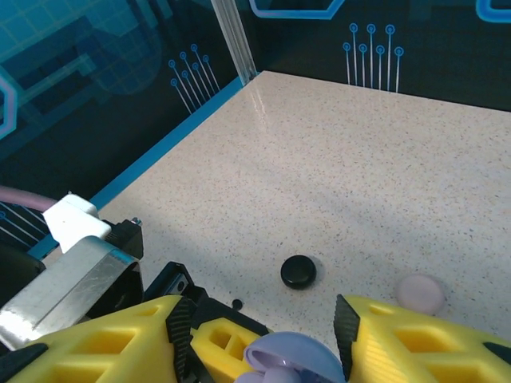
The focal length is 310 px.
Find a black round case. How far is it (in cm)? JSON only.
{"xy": [299, 271], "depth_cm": 42.1}
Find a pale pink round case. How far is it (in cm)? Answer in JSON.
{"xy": [421, 293], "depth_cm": 36.0}
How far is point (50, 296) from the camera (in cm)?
10.4
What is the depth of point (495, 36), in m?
0.464
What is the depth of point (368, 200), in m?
0.486
